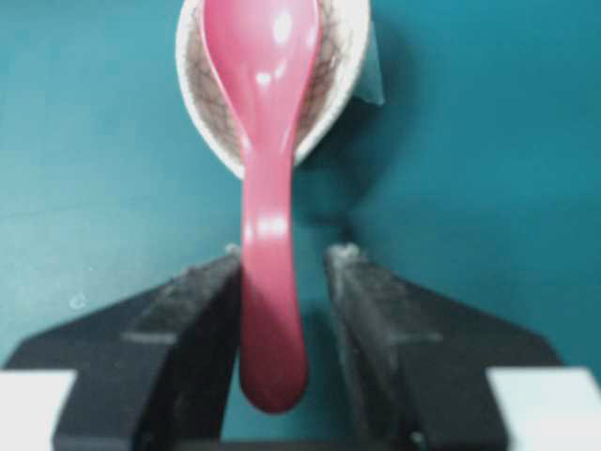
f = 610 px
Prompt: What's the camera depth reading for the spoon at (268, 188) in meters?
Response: The depth is 0.164 m.

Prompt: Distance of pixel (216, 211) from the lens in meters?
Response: Close to 0.210 m.

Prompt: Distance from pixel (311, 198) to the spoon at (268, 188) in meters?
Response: roughly 0.043 m

